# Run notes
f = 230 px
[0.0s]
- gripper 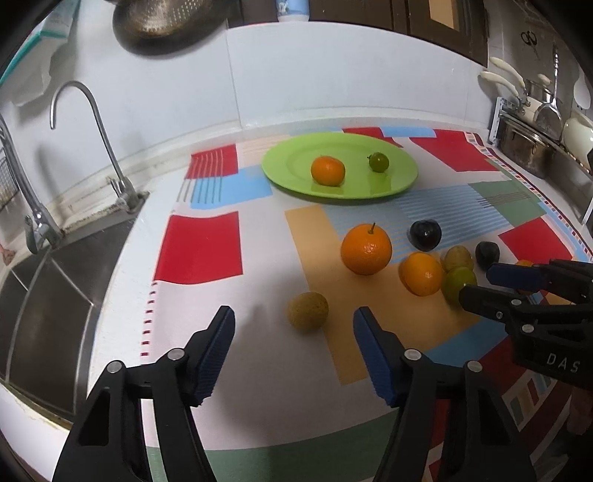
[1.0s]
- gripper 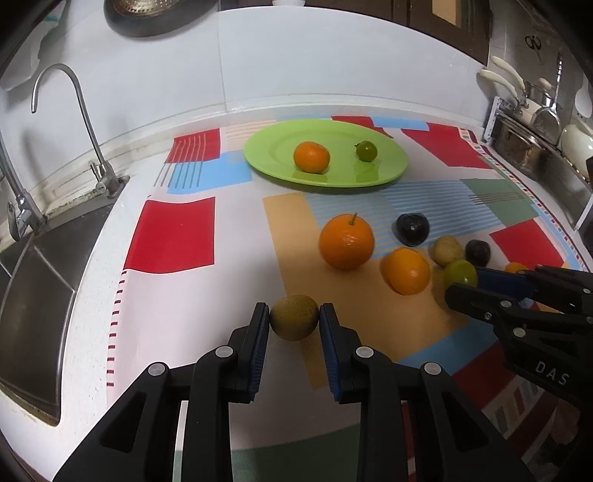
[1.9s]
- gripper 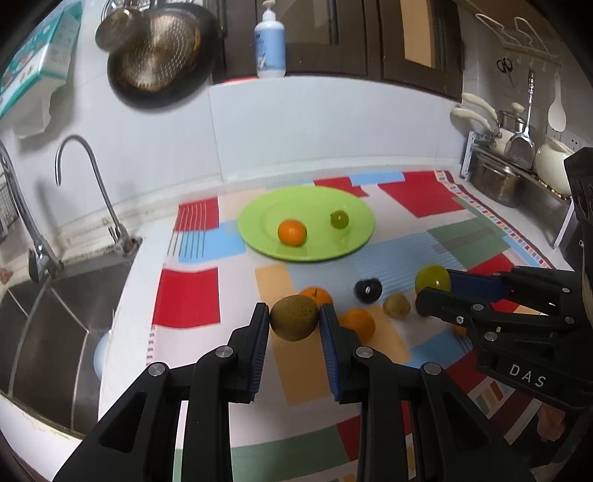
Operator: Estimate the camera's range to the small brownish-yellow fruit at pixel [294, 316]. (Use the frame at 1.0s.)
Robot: 4.3 inches
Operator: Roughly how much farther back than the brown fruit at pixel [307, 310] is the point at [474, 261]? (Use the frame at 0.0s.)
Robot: 1.3 inches
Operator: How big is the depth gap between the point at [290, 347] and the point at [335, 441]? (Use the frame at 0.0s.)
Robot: 1.8 inches
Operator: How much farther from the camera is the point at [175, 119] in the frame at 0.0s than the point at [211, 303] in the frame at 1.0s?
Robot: 6.9 inches
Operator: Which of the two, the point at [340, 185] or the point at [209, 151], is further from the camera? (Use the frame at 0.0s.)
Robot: The point at [209, 151]
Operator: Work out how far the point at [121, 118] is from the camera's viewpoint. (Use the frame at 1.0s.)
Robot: 10.9 inches
